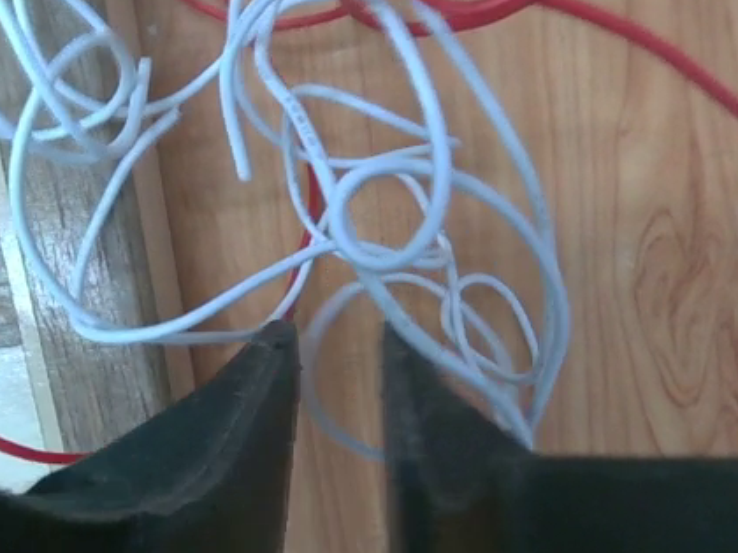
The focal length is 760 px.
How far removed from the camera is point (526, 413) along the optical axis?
0.172m

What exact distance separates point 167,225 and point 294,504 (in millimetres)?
70

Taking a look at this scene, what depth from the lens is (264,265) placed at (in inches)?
6.31

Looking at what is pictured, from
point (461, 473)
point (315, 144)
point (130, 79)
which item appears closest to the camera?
point (461, 473)

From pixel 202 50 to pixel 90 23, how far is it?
28 mm

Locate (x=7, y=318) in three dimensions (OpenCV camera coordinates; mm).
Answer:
(-64, 7, 134)

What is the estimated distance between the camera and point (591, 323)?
16.8 centimetres

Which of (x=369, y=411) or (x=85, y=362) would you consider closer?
(x=85, y=362)

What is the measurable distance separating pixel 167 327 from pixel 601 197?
3.69 inches

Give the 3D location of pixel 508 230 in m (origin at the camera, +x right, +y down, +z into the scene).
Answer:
(0.030, -0.010, 0.162)

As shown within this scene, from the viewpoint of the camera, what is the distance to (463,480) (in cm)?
7.5

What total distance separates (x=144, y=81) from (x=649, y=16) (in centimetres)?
10.2

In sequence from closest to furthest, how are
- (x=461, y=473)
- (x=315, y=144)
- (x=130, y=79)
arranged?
(x=461, y=473)
(x=130, y=79)
(x=315, y=144)

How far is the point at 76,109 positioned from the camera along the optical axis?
12.7 centimetres

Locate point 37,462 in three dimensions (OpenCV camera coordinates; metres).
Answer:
(-0.061, 0.034, 0.140)

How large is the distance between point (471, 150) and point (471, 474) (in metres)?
0.093

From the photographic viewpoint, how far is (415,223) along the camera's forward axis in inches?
6.31

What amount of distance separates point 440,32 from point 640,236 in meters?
0.062

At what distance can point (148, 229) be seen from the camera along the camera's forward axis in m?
0.139

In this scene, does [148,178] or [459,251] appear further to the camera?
[459,251]

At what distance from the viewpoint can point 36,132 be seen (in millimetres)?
126

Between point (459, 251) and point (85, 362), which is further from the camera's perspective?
point (459, 251)

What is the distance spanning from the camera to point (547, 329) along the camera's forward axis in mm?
166
